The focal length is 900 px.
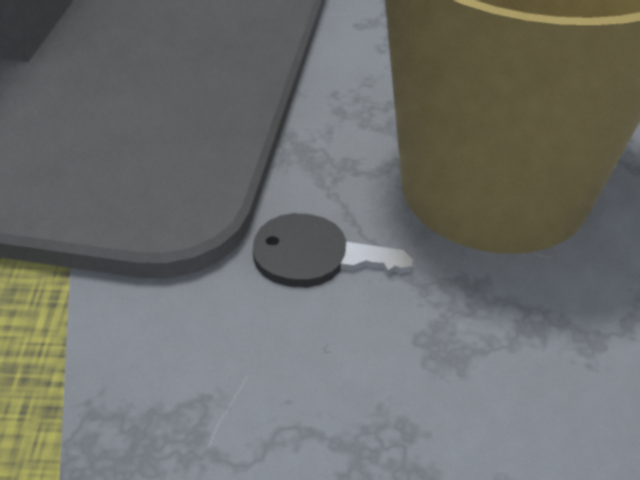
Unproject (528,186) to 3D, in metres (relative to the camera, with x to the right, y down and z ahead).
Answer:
(0.055, -0.014, 0.237)

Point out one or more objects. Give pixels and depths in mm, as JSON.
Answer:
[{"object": "key", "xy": [316, 252], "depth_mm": 255}]

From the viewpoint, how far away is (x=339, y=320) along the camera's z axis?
24.2 centimetres

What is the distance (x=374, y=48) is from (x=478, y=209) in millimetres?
112

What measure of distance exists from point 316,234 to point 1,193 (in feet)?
0.30

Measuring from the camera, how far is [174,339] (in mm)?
236

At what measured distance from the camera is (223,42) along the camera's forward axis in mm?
320

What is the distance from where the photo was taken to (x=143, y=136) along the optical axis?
0.920 feet

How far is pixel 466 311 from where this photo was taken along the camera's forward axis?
0.24 meters

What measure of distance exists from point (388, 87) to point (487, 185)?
9.1cm

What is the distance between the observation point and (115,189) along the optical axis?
0.26 meters

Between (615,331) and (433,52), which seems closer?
(433,52)

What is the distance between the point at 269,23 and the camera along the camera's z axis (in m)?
0.33

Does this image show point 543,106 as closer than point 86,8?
Yes

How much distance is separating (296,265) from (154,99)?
0.08m

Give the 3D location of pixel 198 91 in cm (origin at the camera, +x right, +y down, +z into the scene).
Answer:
(-4.0, -4.9, 29.8)

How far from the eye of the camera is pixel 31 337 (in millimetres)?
236

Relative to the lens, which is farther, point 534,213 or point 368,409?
point 534,213
